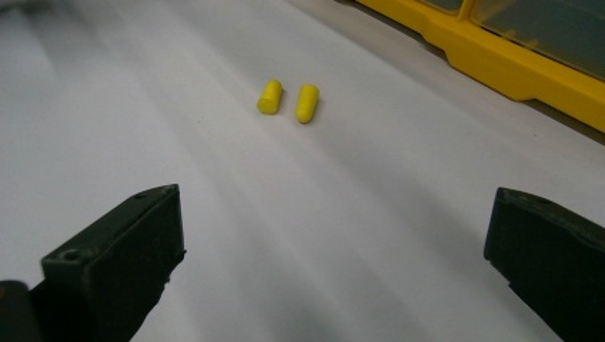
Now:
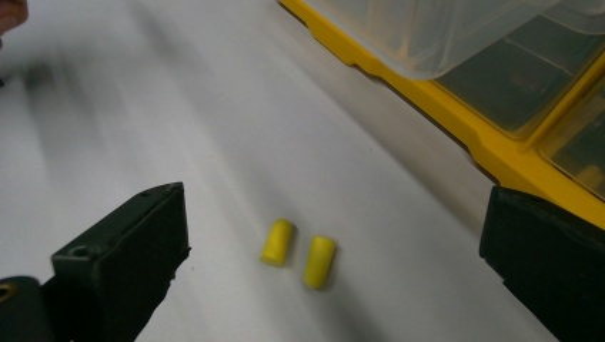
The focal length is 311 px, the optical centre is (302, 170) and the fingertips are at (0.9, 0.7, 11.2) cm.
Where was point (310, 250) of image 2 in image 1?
[299, 95]
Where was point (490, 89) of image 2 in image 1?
out of view
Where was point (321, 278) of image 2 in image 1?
[309, 112]
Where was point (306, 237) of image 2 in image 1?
[293, 91]
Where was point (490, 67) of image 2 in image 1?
out of view
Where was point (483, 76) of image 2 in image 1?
out of view
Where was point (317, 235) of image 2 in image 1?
[304, 84]
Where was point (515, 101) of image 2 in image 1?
out of view
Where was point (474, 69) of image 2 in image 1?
out of view
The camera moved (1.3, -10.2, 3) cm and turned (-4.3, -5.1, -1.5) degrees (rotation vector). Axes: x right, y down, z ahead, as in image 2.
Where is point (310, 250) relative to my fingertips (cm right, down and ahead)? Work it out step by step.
Same point in image 1: (299, 95)
Lens distortion: small
Without the rotation = (299, 95) rotated by (4.3, 5.1, 1.5) degrees = (329, 70)
Disparity in y = 70 - 250 = -180 px
Pixels from centre = 70 - 170 = -100 px
Depth = (focal length * move down - pixels from centre * move ahead) / disparity = (311 * (-10.2) - (-100) * 3) / (-180) = (-3172.2 - (-300)) / (-180) = -2872.2 / (-180) = 16.0 cm
Right of the camera = (x - centre x) * depth / focal length = (310 - 302) * 16.0 / 311 = 0.4 cm
Down from the camera = (y - centre y) * depth / focal length = (250 - 170) * 16.0 / 311 = 4.1 cm
From the fingertips = (right, down, depth) - fingertips = (0.4, 4.1, 16.0) - (0.9, 0.7, 11.2) = (-0.5, 3.4, 4.8) cm
Would the fingertips close on that exact spot? no
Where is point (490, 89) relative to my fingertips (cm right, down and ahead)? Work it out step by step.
Same point in image 1: out of view, so can't triangulate
Estimated depth ≈ 15.9 cm
Right of the camera = (x - centre x) * depth / focal length = (490 - 302) * 15.9 / 311 = 9.6 cm
Down from the camera = (y - centre y) * depth / focal length = (89 - 170) * 15.9 / 311 = -4.1 cm
From the fingertips = (right, down, depth) - fingertips = (9.6, -4.1, 15.9) - (0.9, 0.7, 11.2) = (8.7, -4.8, 4.7) cm
Would the fingertips close on that exact spot? no
